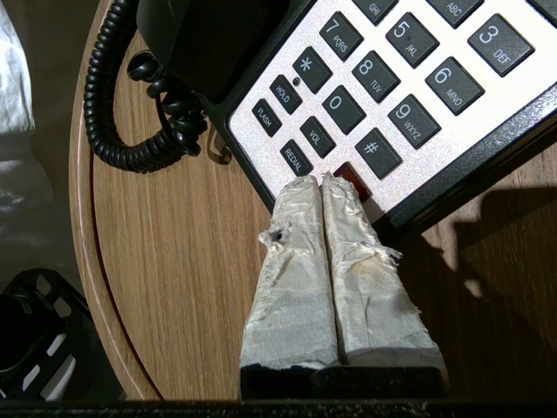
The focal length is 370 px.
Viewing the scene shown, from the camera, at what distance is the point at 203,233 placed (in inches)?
8.52

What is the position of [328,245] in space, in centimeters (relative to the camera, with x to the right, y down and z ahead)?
(1.3, 1.0, 9.7)

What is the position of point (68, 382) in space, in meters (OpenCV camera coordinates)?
(-0.246, 0.203, 0.437)

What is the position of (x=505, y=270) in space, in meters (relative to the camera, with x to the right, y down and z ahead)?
(0.086, 0.023, 0.139)

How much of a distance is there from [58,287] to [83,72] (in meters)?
0.35

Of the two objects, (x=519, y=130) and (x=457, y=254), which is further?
(x=457, y=254)

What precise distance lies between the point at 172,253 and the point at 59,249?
1.372ft

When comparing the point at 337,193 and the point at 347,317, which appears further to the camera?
the point at 337,193

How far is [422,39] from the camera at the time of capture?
4.42 inches

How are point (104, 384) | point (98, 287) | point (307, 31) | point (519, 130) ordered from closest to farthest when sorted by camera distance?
point (519, 130), point (307, 31), point (98, 287), point (104, 384)

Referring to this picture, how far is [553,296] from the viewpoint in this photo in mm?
131

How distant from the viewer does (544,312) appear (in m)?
0.13

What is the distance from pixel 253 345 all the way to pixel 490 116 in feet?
0.29

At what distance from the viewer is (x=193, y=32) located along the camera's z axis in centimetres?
13.9

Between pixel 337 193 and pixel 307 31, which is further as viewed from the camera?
pixel 307 31

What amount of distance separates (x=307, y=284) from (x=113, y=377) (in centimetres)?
41.3

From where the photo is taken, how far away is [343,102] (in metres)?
0.13

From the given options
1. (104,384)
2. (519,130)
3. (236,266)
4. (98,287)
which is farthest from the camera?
(104,384)

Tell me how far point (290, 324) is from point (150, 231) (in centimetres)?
18.4

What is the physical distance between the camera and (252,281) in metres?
0.20

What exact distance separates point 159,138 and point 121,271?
100 mm

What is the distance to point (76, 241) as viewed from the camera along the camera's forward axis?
0.27 meters

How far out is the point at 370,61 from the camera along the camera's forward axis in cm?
12.3
